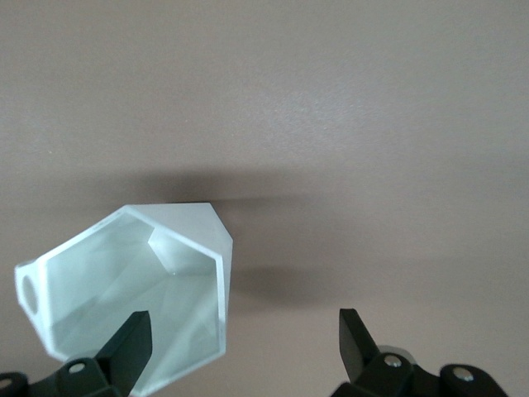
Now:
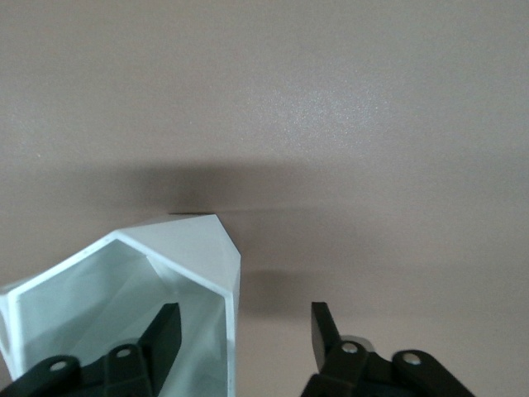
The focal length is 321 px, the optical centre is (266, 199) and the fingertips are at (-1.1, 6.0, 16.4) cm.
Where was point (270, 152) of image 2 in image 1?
[258, 146]
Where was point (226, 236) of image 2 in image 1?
[220, 222]
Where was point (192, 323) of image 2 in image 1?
[186, 304]
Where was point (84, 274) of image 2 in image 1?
[96, 250]
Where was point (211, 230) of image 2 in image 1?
[206, 213]
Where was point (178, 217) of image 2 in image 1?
[177, 203]
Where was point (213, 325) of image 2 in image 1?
[208, 302]
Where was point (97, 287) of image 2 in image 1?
[106, 263]
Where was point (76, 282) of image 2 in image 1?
[89, 257]
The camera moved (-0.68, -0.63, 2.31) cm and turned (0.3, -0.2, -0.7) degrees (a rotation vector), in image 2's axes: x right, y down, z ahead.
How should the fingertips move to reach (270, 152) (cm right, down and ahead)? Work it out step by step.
In image 1: (258, 146)
Lens distortion: small
Corrected for the turn = (258, 146) rotated by (-0.3, 0.2, 0.7) degrees = (260, 148)
Shift in x = 260 - 270 = -10 px
Pixels from centre = 260 - 266 = -6 px
Depth = (focal length * move right - pixels from centre * move ahead) / shift = (321 * (-0.68) - (-6) * 2.31) / (-10) = (-218.28 - (-13.86)) / (-10) = -204.42 / (-10) = 20.4 cm
Right of the camera = (x - centre x) * depth / focal length = (270 - 266) * 20.4 / 321 = 0.3 cm
Down from the camera = (y - centre y) * depth / focal length = (152 - 199) * 20.4 / 321 = -3.0 cm
From the fingertips = (right, down, depth) - fingertips = (0.3, -3.0, 20.4) - (-1.1, 6.0, 16.4) = (1.4, -9.0, 4.0) cm
Would closing now pinch that exact spot? no
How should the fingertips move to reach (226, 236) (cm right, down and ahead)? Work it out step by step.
In image 1: (220, 222)
Lens distortion: small
Corrected for the turn = (220, 222) rotated by (-0.3, 0.2, 0.7) degrees = (221, 223)
Shift in y = 223 - 236 = -13 px
Pixels from centre = 223 - 199 = 24 px
Depth = (focal length * move down - pixels from centre * move ahead) / shift = (321 * (-0.63) - 24 * 2.31) / (-13) = (-202.23 - 55.44) / (-13) = -257.67 / (-13) = 19.8 cm
Right of the camera = (x - centre x) * depth / focal length = (226 - 266) * 19.8 / 321 = -2.5 cm
Down from the camera = (y - centre y) * depth / focal length = (236 - 199) * 19.8 / 321 = 2.3 cm
From the fingertips = (right, down, depth) - fingertips = (-2.5, 2.3, 19.8) - (-1.1, 6.0, 16.4) = (-1.4, -3.7, 3.4) cm
Would closing now pinch that exact spot? no
